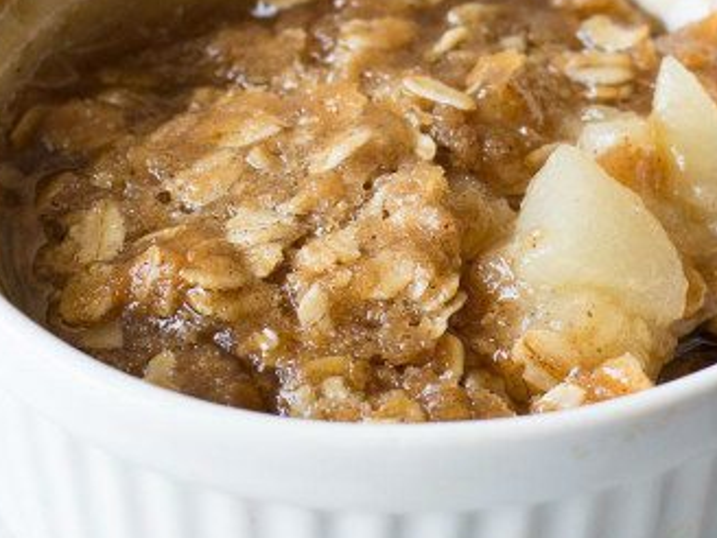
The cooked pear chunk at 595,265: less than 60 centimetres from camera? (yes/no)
yes
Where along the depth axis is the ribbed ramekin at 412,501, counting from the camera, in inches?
Its depth is about 13.9 inches.
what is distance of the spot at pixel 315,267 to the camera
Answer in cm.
37.8 centimetres, roughly.
